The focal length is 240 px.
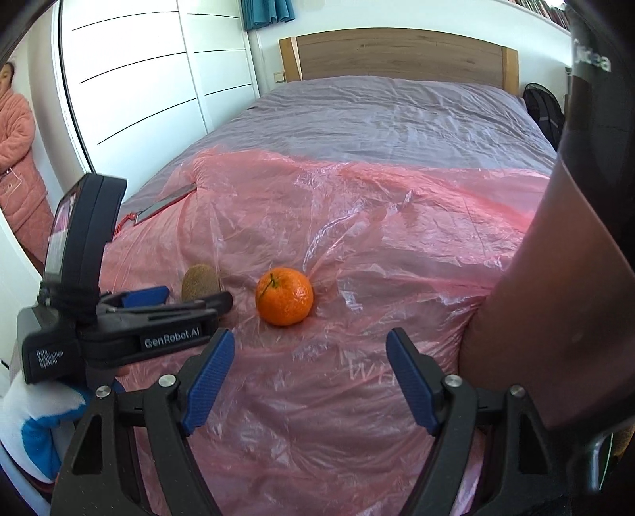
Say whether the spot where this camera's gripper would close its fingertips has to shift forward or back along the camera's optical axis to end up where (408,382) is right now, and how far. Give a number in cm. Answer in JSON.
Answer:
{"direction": "back", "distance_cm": 4.8}

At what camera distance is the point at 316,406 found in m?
0.142

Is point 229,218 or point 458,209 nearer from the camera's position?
point 458,209

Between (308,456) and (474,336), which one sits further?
(474,336)

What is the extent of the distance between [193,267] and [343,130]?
0.497 m

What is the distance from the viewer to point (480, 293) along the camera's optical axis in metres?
0.173

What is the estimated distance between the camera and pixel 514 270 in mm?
103

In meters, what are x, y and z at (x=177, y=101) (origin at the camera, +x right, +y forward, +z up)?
(-0.644, 0.859, 0.800)

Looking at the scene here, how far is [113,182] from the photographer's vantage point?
9.5 centimetres

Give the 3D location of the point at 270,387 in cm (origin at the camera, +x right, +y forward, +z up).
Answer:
(-2.7, 15.4, -8.5)

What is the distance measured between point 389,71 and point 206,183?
4.649 ft

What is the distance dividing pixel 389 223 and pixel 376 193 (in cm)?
6.3

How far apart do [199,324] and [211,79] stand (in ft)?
4.886

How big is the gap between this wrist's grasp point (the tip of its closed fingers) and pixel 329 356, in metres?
0.046

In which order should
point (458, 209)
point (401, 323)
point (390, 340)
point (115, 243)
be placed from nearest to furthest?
point (390, 340), point (401, 323), point (458, 209), point (115, 243)

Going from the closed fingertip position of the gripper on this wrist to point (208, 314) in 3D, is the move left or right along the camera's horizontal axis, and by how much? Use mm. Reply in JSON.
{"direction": "left", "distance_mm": 61}

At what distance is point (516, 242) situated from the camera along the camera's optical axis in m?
0.191

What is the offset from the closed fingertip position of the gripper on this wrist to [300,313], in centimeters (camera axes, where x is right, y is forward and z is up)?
(-0.8, 5.4, 0.0)

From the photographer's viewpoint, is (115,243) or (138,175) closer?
(115,243)

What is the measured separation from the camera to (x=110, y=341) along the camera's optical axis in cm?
8.1

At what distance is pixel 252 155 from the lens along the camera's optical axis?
1.167ft

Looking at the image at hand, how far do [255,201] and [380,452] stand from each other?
0.974 feet

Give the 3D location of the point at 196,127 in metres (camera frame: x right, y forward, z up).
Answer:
(-0.592, 1.035, 0.723)

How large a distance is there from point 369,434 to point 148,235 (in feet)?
1.251

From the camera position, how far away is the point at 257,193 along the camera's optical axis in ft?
1.024

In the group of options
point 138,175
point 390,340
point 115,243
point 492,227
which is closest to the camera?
point 390,340

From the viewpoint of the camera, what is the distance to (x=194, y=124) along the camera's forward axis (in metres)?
1.015
